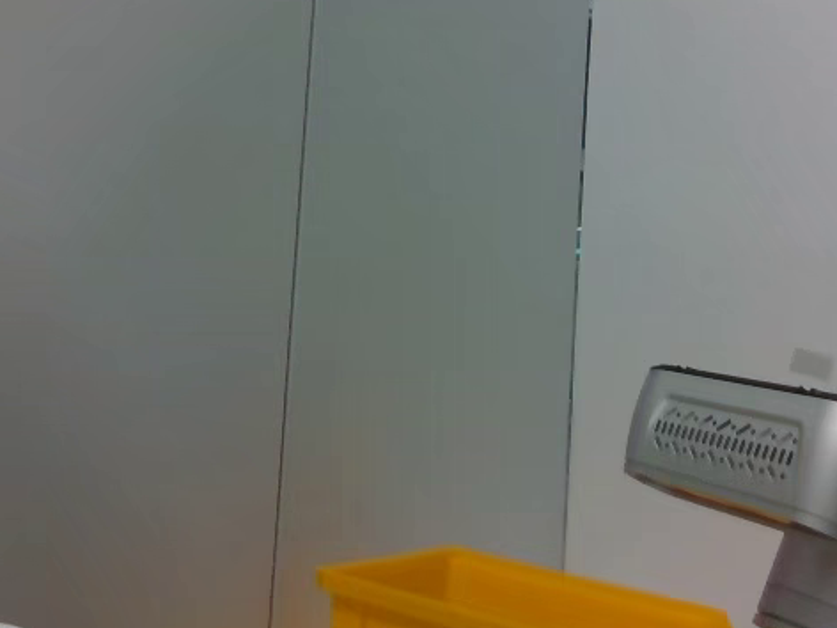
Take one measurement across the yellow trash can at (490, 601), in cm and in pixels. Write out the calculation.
Actual span ≈ 19.8 cm
Endpoints: (334, 601), (683, 601)
Apparent span = 683 - 334 = 349 px
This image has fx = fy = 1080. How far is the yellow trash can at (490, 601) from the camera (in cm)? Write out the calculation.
Depth = focal length * actual span / apparent span = 1080 * 19.8 / 349 = 61.3 cm
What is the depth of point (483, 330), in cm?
87.0
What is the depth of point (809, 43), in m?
0.90
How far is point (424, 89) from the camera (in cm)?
80.9
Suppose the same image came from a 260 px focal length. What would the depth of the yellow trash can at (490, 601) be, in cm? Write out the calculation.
Depth = focal length * actual span / apparent span = 260 * 19.8 / 349 = 14.8 cm
